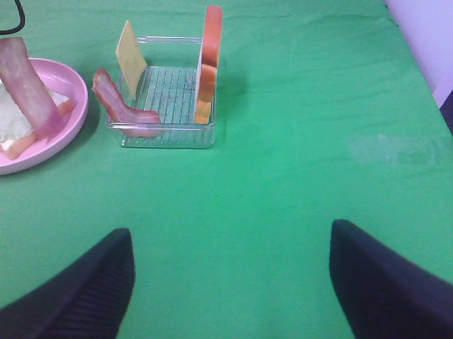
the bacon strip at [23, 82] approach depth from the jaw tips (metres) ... 0.33
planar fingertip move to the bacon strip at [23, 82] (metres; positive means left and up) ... [0.23, 0.00]
